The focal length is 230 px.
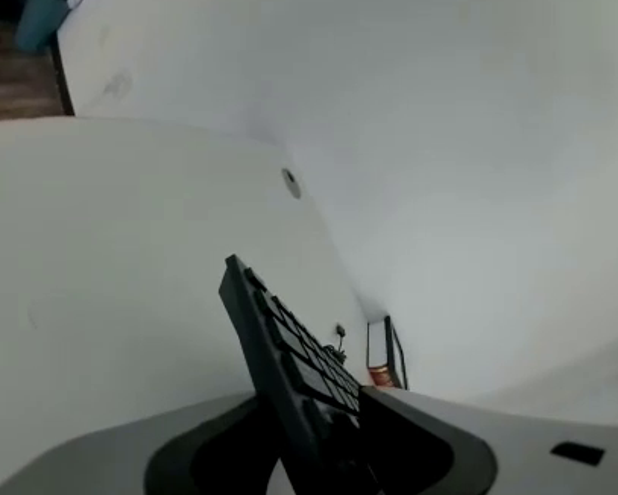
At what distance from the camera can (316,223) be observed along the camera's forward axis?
50.1cm

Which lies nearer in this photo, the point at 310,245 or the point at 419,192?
the point at 310,245

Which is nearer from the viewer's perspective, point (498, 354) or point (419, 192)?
point (419, 192)

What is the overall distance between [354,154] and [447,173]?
21.0cm

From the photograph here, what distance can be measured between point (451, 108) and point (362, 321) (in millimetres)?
539

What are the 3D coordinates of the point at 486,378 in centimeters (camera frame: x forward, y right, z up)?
(59.6, 62.2, -44.4)

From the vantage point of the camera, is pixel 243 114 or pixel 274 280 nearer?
pixel 274 280

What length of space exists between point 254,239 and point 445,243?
461 millimetres

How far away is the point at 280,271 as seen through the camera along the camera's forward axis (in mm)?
286

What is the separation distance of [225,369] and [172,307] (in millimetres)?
61

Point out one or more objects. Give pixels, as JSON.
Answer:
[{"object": "keyboard", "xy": [289, 351]}]

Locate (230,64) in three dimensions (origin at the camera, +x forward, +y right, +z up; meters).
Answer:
(0.479, -0.192, 0.454)

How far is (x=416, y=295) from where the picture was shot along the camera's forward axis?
56.4 centimetres

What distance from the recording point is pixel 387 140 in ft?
1.532

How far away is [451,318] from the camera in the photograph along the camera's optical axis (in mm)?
560

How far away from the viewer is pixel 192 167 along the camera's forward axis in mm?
208

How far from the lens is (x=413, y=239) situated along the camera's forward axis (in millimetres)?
521

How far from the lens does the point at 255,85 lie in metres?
0.486
